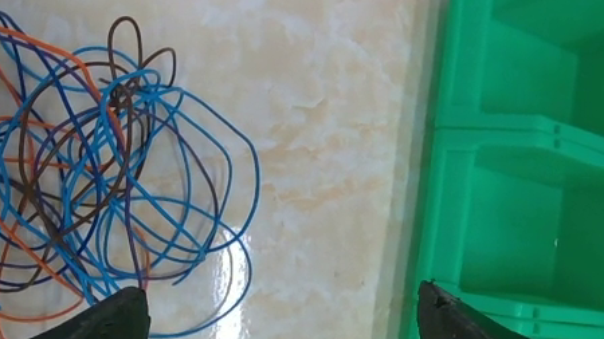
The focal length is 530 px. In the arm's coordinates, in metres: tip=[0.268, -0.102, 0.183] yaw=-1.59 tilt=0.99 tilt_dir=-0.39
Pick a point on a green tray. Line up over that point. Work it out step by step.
Green tray: at (560, 180)
Going straight down, the gripper lands at: (140, 271)
Error right in the image ≈ 0.329 m
Error up in the image ≈ 0.066 m
Image right, in the arm's axes = (cos(yaw), sin(yaw)) = (cos(-1.59), sin(-1.59)) = (-0.019, -1.000)
Image up, in the arm's axes = (-sin(yaw), cos(yaw)) = (1.000, -0.019)
Move = error right × image right + error up × image up = 0.329 × (-0.019, -1.000) + 0.066 × (1.000, -0.019) = (0.060, -0.330) m
Goal = tip + move = (0.268, -0.102) + (0.060, -0.330) = (0.328, -0.432) m
Length of the move = √(0.060² + (-0.330)²) = 0.335 m
Lined up to begin with (within 0.02 m)? 0.335 ≥ 0.02, so no
